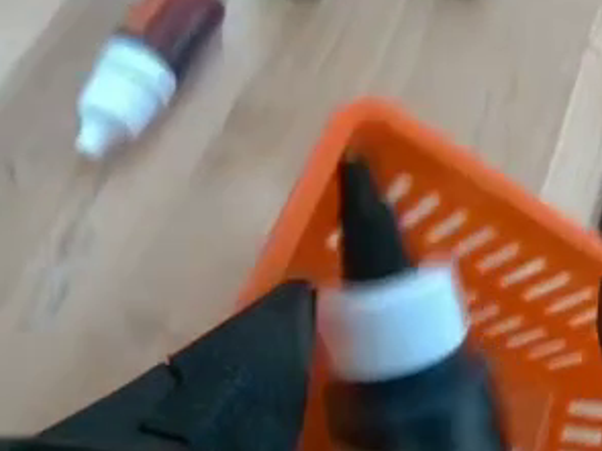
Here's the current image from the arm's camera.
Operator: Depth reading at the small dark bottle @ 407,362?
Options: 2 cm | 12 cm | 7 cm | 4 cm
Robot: 12 cm
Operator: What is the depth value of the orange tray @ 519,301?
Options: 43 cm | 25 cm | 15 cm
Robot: 15 cm
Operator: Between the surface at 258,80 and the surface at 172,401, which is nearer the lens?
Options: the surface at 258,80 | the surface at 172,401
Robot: the surface at 172,401
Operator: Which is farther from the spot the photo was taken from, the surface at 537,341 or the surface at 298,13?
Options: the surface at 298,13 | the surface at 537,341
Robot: the surface at 298,13
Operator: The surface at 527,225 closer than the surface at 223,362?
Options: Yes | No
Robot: No
